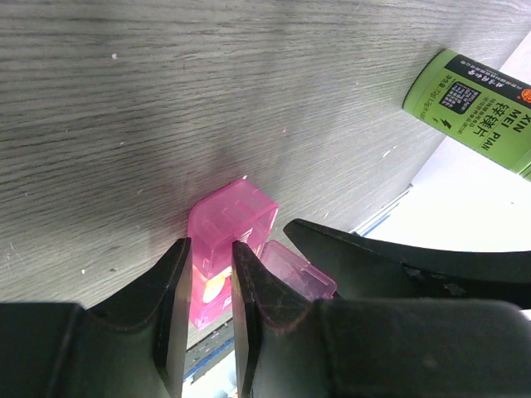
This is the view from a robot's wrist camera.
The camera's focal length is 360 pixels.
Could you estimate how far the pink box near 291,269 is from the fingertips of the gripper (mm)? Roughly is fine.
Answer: 45 millimetres
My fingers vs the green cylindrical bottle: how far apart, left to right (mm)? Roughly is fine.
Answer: 179 millimetres to the right
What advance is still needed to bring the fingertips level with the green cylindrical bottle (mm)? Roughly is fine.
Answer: 97 millimetres
